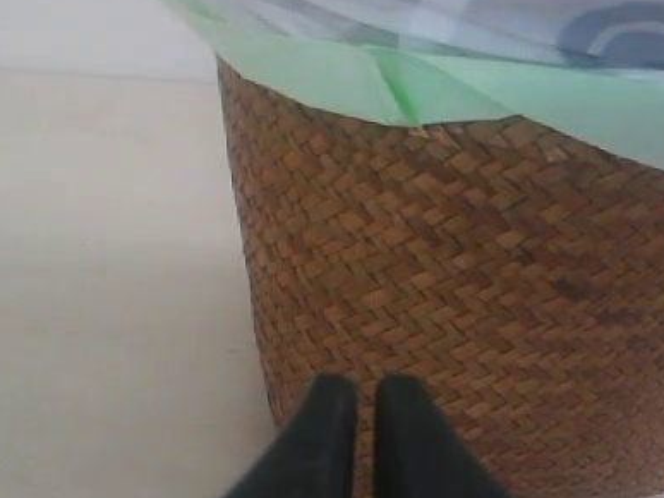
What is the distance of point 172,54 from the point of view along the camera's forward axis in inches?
22.06

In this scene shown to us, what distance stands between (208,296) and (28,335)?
74 mm

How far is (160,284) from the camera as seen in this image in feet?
1.248

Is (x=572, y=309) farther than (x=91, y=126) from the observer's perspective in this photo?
No

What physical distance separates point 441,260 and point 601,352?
5.4 cm

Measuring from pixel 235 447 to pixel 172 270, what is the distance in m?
0.113

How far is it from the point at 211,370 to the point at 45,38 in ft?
1.007

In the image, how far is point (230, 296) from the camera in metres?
0.376

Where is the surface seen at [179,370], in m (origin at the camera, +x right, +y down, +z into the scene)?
(-0.059, 0.047, 0.334)

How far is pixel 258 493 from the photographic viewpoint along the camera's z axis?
0.086 meters

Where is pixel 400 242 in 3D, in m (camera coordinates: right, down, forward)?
(0.016, -0.001, 0.200)

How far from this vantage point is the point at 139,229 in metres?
0.417

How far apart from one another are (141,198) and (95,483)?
7.44 inches

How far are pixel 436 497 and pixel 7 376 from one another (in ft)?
0.909

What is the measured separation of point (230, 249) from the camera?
408 mm

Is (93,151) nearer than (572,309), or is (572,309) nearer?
(572,309)

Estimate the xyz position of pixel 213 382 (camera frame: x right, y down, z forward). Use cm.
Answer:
(-4.5, 5.1, 32.9)

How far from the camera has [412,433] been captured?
9.6cm

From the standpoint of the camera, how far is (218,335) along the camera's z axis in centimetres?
35.3

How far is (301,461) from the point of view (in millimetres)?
92
